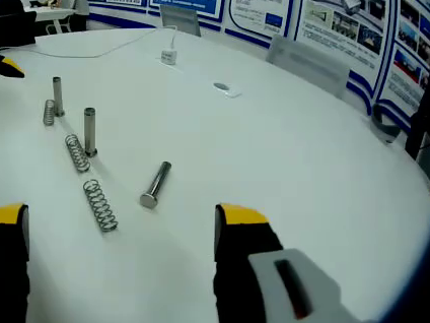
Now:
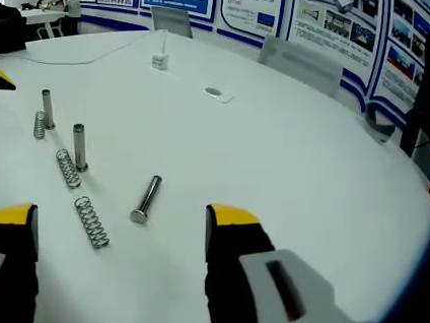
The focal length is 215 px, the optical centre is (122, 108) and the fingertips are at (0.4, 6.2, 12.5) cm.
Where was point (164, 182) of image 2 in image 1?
[173, 168]
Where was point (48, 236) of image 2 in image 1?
[54, 220]
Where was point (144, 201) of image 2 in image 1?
[154, 186]
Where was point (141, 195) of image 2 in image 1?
[150, 180]
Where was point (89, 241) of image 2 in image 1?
[97, 224]
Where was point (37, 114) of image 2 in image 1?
[46, 102]
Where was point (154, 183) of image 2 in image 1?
[163, 169]
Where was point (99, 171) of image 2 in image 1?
[107, 157]
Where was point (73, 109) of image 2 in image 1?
[82, 98]
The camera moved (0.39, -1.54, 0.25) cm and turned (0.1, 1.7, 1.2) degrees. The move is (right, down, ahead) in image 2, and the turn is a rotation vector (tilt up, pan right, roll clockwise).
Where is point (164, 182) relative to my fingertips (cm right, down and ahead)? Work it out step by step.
In image 1: (173, 168)
Lens distortion: small
Without the rotation = (173, 168) rotated by (-0.1, -1.7, -1.2) degrees = (168, 167)
Shift in y = 167 − 182 = -15 px
Pixels from centre = 167 − 108 = 59 px
Depth = (focal length × move down − pixels from centre × move ahead) / shift = (215 × (-1.54) − 59 × 0.25) / (-15) = (-331.1 − 14.75) / (-15) = -345.85 / (-15) = 23.1 cm
Right of the camera ≈ 4.8 cm
Down from the camera ≈ 8.4 cm
Offset = (right, down, depth) − fingertips = (4.8, 8.4, 23.1) − (0.4, 6.2, 12.5) = (4.4, 2.2, 10.6) cm
If I closed now, would that point be between the fingertips? no
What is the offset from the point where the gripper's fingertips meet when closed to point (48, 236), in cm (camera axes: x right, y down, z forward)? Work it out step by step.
In image 1: (54, 220)
Lens distortion: too large to triangulate
Depth ≈ 15.7 cm
Right of the camera ≈ -6.6 cm
Down from the camera ≈ 11.3 cm
Offset = (right, down, depth) − fingertips = (-6.6, 11.3, 15.7) − (0.4, 6.2, 12.5) = (-7.0, 5.1, 3.2) cm
If I closed now, would that point be between the fingertips? no
